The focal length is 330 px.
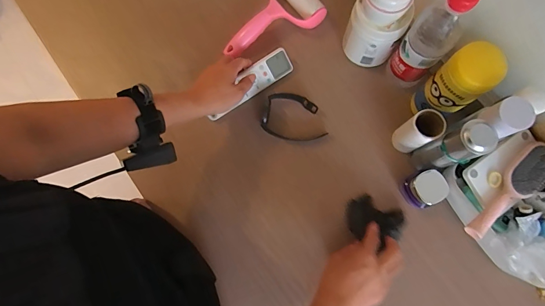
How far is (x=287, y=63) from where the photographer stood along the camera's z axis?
579 millimetres

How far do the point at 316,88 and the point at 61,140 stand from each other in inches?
15.65

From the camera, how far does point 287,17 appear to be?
584mm

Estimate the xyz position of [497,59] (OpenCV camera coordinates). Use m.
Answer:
(0.283, -0.118, 0.416)

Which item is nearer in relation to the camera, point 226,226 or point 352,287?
point 352,287

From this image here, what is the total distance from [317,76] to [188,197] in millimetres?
308

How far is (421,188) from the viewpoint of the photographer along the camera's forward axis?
495 mm

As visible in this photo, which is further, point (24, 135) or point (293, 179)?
point (293, 179)

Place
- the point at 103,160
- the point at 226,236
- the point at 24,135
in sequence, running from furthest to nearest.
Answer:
1. the point at 226,236
2. the point at 103,160
3. the point at 24,135

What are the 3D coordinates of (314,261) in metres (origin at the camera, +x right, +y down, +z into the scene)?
(0.067, 0.174, 0.529)

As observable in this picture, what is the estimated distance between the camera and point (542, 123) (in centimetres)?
43.7

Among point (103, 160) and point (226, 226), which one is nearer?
point (103, 160)

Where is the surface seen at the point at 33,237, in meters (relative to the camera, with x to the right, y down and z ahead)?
(-0.130, 0.046, 0.180)

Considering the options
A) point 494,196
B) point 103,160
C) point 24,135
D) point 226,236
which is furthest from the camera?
point 226,236

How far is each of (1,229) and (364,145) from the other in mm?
495

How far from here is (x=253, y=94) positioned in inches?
22.24

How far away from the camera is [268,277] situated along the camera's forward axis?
0.529 m

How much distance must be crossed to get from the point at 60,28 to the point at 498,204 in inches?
92.32

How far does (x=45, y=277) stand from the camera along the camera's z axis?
18.2 centimetres

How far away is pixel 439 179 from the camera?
49.2 cm

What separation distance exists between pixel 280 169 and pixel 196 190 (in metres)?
0.146

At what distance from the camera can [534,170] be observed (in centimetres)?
45.0

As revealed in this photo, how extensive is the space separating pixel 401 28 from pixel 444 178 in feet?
0.762
